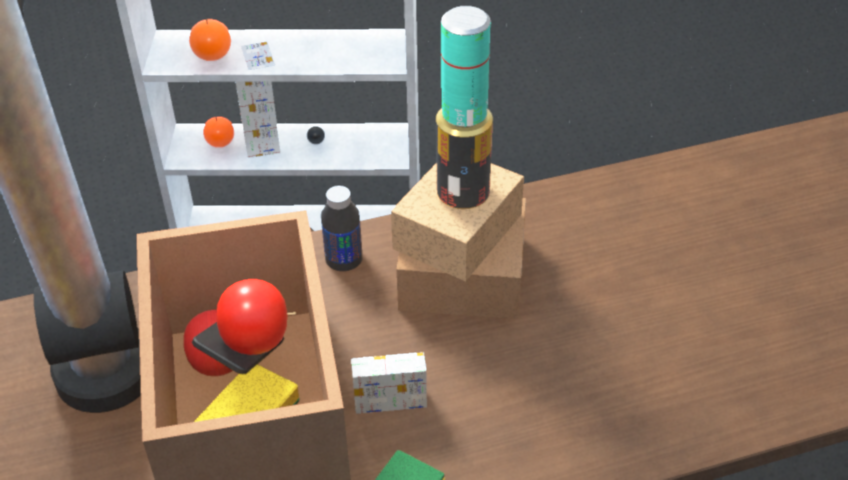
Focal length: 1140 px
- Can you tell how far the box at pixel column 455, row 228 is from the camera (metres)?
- 1.37 m
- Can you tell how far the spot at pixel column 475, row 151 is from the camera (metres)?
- 1.33 m
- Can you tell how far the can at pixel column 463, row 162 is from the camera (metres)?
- 1.33 m
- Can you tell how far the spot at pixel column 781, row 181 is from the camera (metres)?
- 1.64 m
